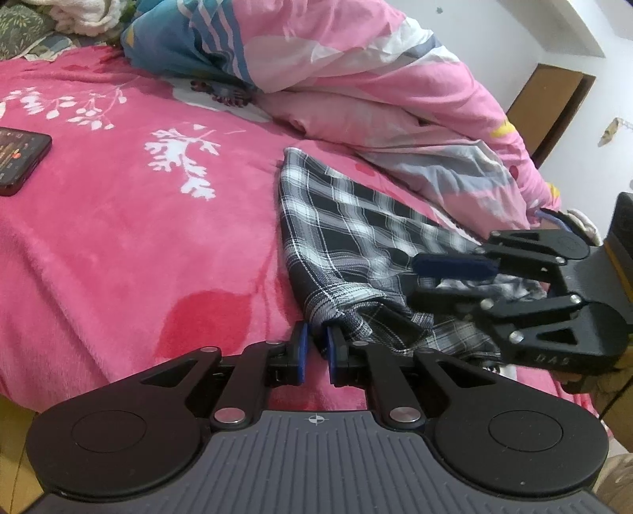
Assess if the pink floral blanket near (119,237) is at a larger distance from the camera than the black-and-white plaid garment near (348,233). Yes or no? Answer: no
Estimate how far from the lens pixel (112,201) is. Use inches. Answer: 6.3 in
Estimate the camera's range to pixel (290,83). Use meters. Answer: 0.416 m
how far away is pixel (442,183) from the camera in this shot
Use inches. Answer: 22.3 in
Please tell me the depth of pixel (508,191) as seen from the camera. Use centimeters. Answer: 56.6 cm
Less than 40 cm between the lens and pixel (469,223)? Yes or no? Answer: no
